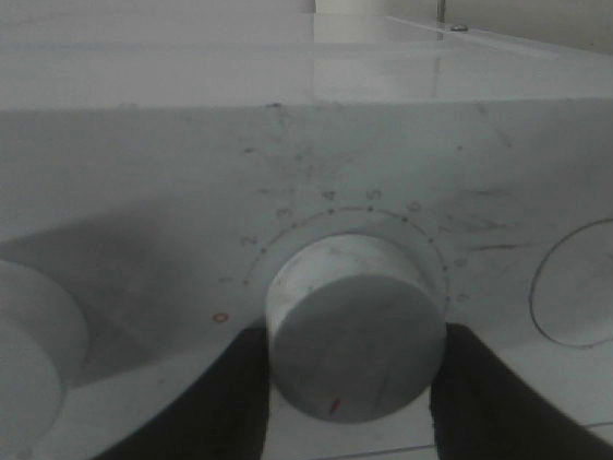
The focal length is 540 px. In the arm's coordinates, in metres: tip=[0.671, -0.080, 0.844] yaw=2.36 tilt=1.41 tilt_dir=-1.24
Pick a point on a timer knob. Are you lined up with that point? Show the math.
Timer knob: at (355, 310)
Where the gripper would land if lowered straight down: (349, 365)
Error right in the image ≈ 0.016 m
Error up in the image ≈ 0.012 m
Image right, in the arm's axes = (cos(yaw), sin(yaw)) = (cos(2.36), sin(2.36)) = (-0.710, 0.704)
Image up, in the arm's axes = (-sin(yaw), cos(yaw)) = (-0.704, -0.710)
Move = error right × image right + error up × image up = 0.016 × (-0.710, 0.704) + 0.012 × (-0.704, -0.710) = (-0.020, 0.003) m
New position = tip + move = (0.671, -0.080) + (-0.020, 0.003) = (0.651, -0.077) m
Distance to move = √((-0.020)² + 0.003²) = 0.02022 m
Lined up (within 0.02 m)? 0.02022 ≥ 0.02, so no
